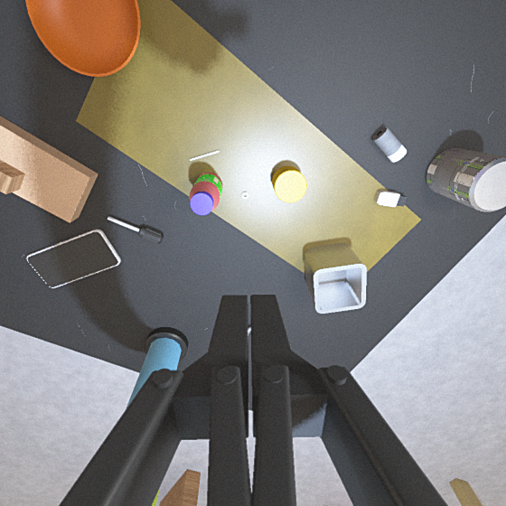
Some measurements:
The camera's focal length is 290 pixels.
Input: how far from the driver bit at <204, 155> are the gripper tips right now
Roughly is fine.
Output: About 0.40 metres straight-line.
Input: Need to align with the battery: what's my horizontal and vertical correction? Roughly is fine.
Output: 0.22 metres to the right and 0.02 metres up, then it's aligned.
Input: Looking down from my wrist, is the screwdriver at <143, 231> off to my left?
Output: yes
